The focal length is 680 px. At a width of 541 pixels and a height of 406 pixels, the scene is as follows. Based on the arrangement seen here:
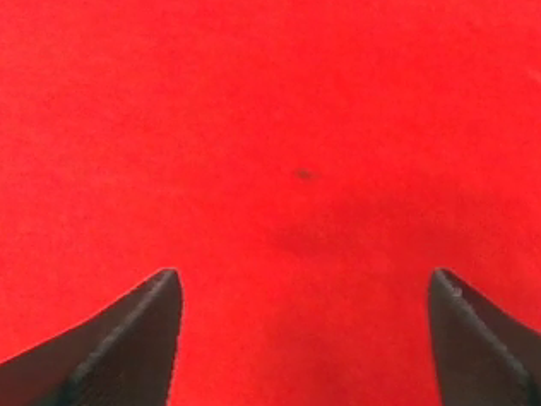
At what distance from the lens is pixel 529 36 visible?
17.3cm

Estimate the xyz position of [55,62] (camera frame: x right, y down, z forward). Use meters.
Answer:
(-0.066, -0.044, 0.212)

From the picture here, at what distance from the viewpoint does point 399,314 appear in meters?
0.204

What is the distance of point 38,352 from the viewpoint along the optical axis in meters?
0.099

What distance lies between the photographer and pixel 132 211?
0.219m

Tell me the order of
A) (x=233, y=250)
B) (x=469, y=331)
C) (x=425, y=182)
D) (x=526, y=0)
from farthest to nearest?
1. (x=233, y=250)
2. (x=425, y=182)
3. (x=526, y=0)
4. (x=469, y=331)

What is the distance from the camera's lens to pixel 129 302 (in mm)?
124

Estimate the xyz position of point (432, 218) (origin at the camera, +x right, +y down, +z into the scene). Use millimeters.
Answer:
(47, 4, 193)

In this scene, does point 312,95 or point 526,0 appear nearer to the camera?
point 526,0

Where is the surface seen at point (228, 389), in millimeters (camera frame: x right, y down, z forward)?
(-14, 63, 227)

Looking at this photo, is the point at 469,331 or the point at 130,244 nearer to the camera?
the point at 469,331

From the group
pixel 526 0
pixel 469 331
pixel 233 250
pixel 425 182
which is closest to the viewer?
pixel 469 331

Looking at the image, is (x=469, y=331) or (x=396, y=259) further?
(x=396, y=259)

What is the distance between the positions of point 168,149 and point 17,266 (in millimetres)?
73

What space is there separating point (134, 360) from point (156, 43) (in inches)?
4.60

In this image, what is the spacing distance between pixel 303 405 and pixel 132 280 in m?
0.070

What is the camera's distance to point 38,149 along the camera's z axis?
0.729 feet

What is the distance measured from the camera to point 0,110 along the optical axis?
22.2 centimetres

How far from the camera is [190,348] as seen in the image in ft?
0.745

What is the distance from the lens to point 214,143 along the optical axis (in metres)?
0.205

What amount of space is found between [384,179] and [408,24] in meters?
0.044

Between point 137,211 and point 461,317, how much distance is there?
130 mm

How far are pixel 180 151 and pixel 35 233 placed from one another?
62mm
